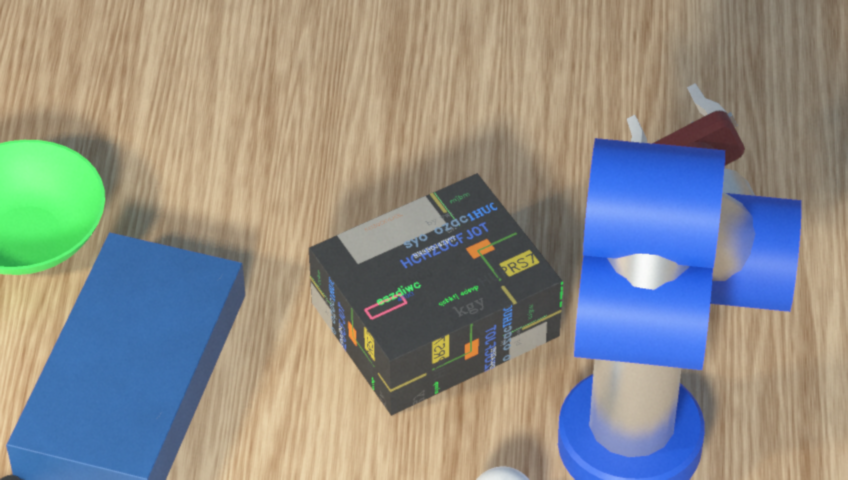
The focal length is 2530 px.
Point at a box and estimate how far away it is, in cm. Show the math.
Position in the image: (435, 293)
Endpoints: (337, 337), (533, 245)
Apparent span = sqrt((533 - 337)^2 + (337 - 245)^2) = 217 px
Real span ≈ 19.5 cm
Distance = focal length * real span / apparent span = 2530 * 19.5 / 217 = 227.4 cm
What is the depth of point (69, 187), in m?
2.388
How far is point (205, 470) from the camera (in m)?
2.204
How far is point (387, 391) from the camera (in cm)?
221.9
